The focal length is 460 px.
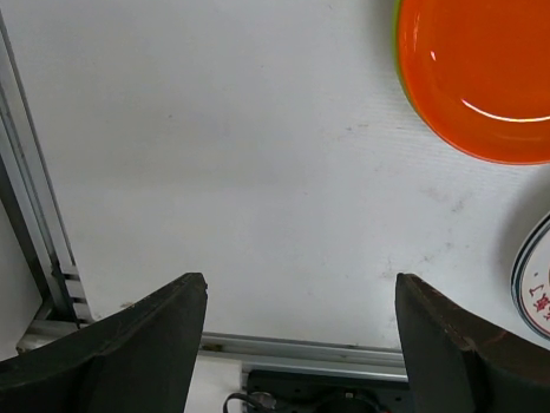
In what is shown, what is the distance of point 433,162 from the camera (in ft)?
0.954

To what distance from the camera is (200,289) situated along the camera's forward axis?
0.486 feet

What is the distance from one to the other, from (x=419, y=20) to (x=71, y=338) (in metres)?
0.206

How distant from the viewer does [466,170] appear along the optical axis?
0.291 metres

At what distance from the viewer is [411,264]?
34.2cm

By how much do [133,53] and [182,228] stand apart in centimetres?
12.6

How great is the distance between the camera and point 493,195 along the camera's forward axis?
0.300m

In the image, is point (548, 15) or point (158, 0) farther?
point (158, 0)

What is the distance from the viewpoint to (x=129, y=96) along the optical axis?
0.288 m

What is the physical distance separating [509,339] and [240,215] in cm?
25.9

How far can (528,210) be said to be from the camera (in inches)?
11.94

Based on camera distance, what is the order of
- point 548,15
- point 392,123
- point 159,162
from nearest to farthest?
point 548,15
point 392,123
point 159,162

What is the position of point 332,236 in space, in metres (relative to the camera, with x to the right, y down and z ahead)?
(0.042, 0.022, 0.335)

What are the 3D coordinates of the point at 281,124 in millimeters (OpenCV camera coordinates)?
(5, -50, 287)

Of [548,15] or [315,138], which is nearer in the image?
[548,15]

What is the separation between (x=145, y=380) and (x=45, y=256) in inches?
14.67

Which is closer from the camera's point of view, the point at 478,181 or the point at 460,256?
the point at 478,181

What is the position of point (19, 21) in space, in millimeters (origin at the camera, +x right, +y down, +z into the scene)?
(-139, -101, 270)

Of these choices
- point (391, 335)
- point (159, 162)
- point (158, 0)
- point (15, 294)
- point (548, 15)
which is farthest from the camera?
point (15, 294)

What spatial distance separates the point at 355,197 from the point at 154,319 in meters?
0.224

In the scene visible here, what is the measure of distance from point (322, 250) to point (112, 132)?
0.164 meters

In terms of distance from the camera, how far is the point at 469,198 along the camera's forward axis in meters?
0.303

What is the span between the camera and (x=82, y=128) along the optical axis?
30.5 centimetres
